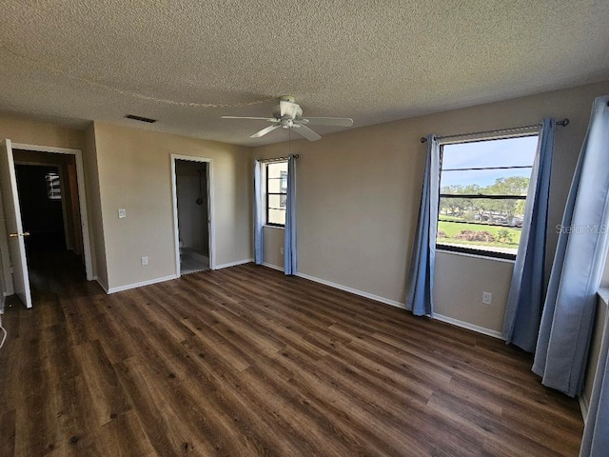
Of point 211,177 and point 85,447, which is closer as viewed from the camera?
point 85,447

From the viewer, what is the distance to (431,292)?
10.2 ft

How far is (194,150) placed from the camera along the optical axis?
175 inches

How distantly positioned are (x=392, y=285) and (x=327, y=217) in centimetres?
141

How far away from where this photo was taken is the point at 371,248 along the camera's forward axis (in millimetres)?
3666

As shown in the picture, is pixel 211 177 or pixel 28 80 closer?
pixel 28 80

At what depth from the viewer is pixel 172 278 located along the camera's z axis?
14.5ft

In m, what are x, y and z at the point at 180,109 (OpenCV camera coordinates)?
(-1.39, -1.33, 2.89)

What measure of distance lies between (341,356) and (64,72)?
3314 mm

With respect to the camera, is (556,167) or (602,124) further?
(556,167)

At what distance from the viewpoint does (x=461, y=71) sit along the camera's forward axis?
2002 millimetres

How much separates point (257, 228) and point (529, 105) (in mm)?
4320

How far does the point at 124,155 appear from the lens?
12.3 ft

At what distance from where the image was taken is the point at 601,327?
5.68ft

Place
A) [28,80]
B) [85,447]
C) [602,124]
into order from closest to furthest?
[85,447] < [602,124] < [28,80]

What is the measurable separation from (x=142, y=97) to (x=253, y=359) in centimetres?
274

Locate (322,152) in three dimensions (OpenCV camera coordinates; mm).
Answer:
(279, -1200, 4102)

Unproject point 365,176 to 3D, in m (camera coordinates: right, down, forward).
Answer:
(0.86, -0.73, 3.62)

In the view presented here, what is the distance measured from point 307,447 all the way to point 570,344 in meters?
2.03

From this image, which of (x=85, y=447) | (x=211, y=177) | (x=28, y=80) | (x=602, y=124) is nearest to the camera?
(x=85, y=447)

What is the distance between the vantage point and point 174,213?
433 centimetres

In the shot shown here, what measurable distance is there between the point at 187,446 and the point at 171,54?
250 centimetres

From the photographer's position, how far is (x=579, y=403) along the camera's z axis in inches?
74.1
